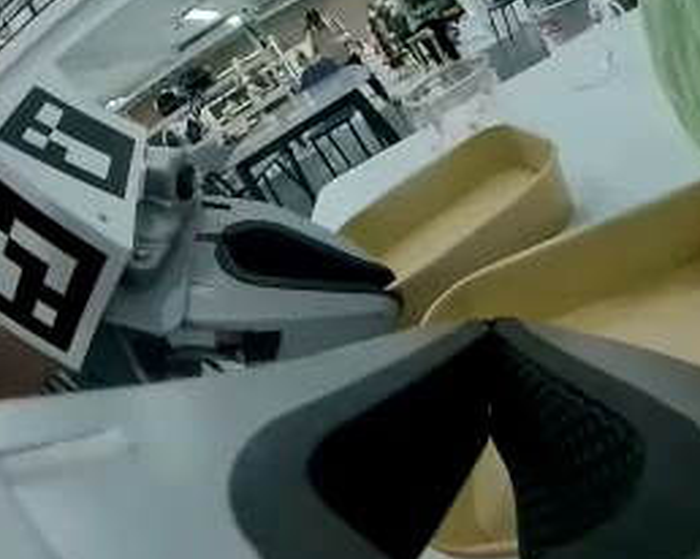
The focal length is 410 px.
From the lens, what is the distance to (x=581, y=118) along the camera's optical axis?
0.993 ft

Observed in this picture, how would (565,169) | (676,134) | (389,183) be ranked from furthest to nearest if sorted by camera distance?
(389,183), (565,169), (676,134)

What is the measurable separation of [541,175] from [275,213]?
0.514 ft

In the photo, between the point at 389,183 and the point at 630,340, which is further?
the point at 389,183

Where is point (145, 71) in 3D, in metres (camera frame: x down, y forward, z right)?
(-2.501, 5.186, -2.929)

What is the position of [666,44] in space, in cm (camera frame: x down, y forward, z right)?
(-11.5, 14.7, 16.3)

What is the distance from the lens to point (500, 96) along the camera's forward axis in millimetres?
312

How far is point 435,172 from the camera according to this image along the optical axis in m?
0.319

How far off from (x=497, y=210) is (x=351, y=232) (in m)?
0.143

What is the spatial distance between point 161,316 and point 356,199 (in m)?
0.335

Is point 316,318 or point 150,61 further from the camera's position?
point 150,61

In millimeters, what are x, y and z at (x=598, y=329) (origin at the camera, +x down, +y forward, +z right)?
(30, 173, 110)

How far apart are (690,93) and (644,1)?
61 millimetres

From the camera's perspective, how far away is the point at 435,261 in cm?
22.4

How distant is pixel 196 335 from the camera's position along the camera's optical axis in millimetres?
186

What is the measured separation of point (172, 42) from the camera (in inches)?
194.69

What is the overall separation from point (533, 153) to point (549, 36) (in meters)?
0.149

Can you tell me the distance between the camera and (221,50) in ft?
16.694

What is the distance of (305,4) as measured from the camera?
4.647 metres

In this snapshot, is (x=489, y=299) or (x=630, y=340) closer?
(x=630, y=340)

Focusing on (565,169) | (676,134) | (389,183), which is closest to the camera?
(676,134)

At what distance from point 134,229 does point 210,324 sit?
48 mm

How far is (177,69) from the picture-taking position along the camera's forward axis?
517.8 cm
